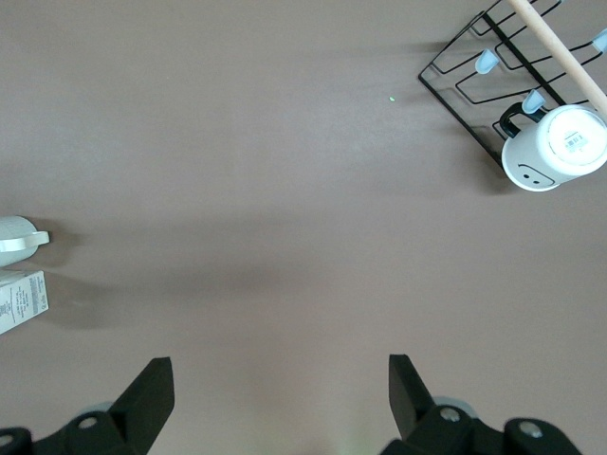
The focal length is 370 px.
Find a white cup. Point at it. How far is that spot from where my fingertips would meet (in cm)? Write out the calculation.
Where the fingertips would meet: pixel (281, 362), depth ≈ 16.4 cm
White cup: pixel (560, 149), depth ≈ 43.0 cm
Forward = object depth − fingertip depth = 43.0 − 16.4 = 26.6 cm
Right of the fingertips ≈ 31.2 cm
Down from the fingertips ≈ -15.4 cm
Total distance = √(forward² + right² + down²) = √(26.6² + 31.2² + (-15.4)²) = 43.8 cm
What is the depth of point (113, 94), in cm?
57.3
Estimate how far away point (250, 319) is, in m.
0.64
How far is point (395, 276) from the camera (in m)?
0.62
